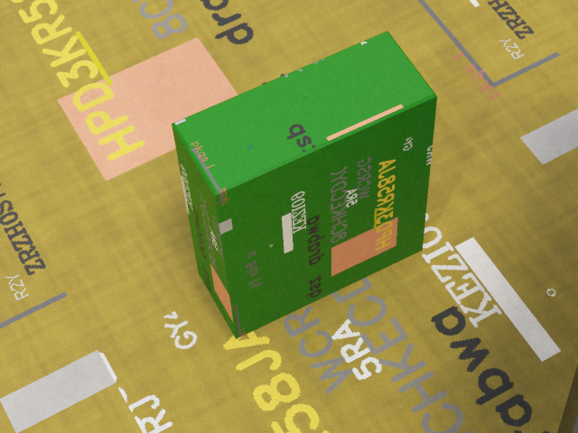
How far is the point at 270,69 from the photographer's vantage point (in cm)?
51.9

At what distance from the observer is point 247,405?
1.445 ft

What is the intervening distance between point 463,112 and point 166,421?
0.547ft

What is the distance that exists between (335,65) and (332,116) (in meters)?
0.020

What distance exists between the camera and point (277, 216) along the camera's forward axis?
40.4 centimetres

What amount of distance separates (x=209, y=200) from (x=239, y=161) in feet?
0.053

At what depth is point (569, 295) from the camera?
0.459 m

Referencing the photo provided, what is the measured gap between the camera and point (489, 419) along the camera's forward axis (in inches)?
17.12

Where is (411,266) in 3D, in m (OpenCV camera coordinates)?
(0.044, 0.018, 0.468)

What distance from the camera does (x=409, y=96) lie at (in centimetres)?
39.5

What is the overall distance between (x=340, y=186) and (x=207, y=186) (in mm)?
47

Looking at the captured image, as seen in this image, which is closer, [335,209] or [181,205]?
[335,209]

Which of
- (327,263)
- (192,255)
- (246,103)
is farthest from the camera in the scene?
(192,255)

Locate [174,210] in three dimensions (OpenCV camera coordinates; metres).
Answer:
(-0.042, -0.002, 0.484)

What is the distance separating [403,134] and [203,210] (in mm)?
66

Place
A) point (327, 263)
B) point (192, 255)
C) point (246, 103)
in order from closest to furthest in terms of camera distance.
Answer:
point (246, 103) < point (327, 263) < point (192, 255)

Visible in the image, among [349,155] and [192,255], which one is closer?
[349,155]

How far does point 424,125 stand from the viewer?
40.6 cm

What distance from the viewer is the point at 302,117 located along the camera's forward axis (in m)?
0.392

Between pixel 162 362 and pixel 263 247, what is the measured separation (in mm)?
64

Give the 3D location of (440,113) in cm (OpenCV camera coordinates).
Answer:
(5.8, -4.0, 50.5)

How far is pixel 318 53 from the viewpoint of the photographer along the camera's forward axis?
1.715 feet
